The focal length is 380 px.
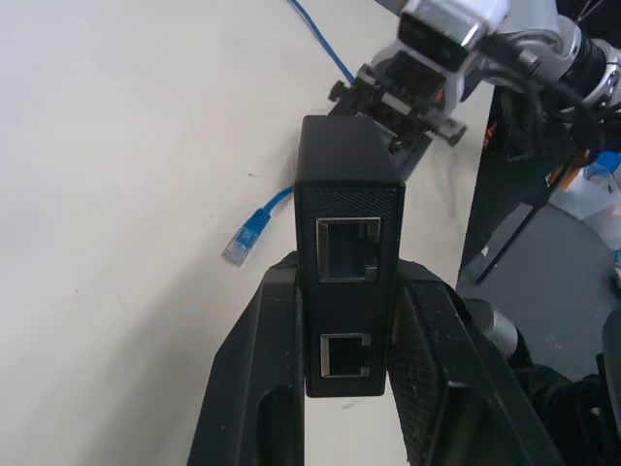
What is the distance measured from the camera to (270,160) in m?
0.266

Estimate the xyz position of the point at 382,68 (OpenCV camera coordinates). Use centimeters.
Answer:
(4.3, -9.9, 22.8)

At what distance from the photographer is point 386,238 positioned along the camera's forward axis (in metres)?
0.074

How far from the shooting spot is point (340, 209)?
72 mm

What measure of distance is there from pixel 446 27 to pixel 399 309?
0.190 m

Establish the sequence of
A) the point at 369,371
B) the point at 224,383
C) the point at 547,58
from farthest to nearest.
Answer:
the point at 547,58 → the point at 369,371 → the point at 224,383

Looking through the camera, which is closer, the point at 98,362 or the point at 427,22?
the point at 98,362

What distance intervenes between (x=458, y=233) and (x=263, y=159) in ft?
0.593

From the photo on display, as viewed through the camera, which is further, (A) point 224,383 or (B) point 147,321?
(B) point 147,321

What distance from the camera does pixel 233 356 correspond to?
0.210 ft

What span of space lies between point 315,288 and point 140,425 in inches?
4.65

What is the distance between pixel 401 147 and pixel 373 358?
173 mm

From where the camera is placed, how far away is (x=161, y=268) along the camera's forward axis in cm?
19.2

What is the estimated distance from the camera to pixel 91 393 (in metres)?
0.150

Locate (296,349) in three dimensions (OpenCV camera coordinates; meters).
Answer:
(-0.002, 0.019, 0.063)

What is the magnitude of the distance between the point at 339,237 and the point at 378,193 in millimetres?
11

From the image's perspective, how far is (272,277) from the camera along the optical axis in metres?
0.082

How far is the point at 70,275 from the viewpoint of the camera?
0.168m

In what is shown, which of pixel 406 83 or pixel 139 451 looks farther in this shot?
pixel 406 83

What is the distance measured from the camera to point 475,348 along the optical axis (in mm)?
62

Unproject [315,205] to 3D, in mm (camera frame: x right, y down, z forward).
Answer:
(1, -6, 72)

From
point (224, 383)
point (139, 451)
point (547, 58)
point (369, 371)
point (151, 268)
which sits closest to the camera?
point (224, 383)

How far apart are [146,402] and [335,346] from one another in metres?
0.111
